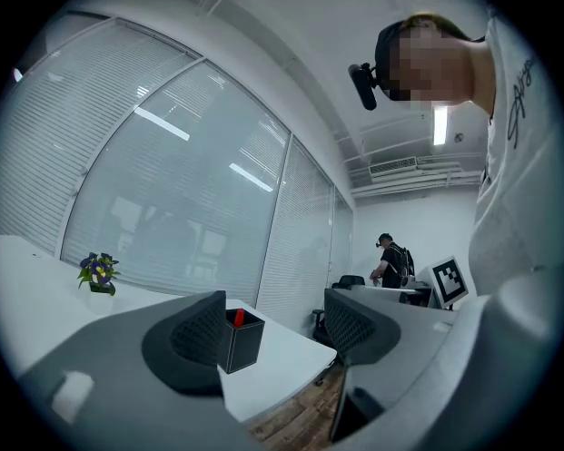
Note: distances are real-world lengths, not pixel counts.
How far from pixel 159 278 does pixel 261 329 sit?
55.3 cm

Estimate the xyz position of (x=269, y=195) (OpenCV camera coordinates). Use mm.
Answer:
(-96, -226, 1013)

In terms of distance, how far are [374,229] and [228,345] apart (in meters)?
3.17

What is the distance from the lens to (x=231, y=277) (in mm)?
749

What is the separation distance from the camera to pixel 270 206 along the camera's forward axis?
101.0cm

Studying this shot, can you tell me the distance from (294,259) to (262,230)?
0.43m

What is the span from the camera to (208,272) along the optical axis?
0.66 meters

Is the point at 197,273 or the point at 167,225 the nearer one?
the point at 167,225

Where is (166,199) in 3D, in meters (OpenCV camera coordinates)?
(-0.537, -0.123, 0.519)

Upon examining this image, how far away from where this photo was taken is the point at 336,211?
2042 millimetres

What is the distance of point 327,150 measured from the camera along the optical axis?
2003mm

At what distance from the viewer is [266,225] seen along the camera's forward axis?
97.3 cm

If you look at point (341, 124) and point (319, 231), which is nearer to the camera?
point (319, 231)

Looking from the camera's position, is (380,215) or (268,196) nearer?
(268,196)

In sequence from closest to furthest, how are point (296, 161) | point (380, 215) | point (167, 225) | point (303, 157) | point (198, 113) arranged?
point (167, 225)
point (198, 113)
point (296, 161)
point (303, 157)
point (380, 215)

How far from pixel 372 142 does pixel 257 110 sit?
8.139 ft

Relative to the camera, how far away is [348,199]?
257.0 centimetres

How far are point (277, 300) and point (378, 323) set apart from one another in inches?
43.41

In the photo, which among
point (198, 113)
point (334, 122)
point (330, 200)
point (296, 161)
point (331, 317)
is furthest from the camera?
point (334, 122)

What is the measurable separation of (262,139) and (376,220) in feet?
9.23

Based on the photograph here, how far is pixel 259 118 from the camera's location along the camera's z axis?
0.98 meters

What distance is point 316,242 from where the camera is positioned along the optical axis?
1.50 meters

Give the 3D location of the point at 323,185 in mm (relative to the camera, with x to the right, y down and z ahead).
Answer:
(561, -537, 1759)
